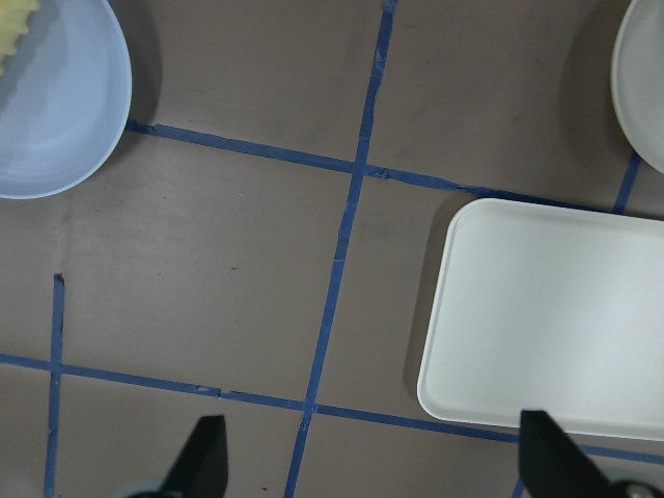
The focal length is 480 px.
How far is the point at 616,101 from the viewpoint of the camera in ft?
1.28

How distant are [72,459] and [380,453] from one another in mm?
315

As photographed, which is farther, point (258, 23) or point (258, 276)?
point (258, 276)

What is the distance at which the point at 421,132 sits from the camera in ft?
1.34

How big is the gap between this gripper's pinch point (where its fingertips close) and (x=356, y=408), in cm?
33.5

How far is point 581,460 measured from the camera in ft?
0.38

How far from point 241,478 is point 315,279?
0.23 m

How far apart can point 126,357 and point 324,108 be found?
0.980 ft

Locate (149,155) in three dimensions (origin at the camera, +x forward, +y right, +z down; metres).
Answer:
(0.410, -0.161, -0.078)

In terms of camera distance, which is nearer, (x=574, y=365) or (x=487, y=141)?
(x=487, y=141)

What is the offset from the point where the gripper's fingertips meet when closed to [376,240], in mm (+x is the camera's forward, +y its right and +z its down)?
(274, 23, -65)

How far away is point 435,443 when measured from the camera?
0.49 metres

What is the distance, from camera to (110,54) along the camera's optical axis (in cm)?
38.5

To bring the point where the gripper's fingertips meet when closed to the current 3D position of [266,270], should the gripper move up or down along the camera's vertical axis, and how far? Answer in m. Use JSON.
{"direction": "up", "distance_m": 0.038}

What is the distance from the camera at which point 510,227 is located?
43.2cm

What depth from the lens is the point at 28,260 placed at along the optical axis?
43.2 cm

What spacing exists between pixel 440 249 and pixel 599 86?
7.51 inches

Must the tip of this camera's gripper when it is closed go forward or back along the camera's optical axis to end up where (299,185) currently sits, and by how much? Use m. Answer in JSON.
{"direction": "forward", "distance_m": 0.260}

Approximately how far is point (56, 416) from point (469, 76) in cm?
50.4

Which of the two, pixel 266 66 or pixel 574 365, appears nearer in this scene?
pixel 266 66

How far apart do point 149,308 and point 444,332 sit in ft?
0.91

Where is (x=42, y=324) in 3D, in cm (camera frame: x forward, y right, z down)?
(44.7, -27.7, 7.3)

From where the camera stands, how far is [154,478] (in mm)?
496

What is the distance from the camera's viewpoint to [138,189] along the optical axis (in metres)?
0.42

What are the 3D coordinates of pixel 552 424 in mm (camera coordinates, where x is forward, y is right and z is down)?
(133, 60, 50)
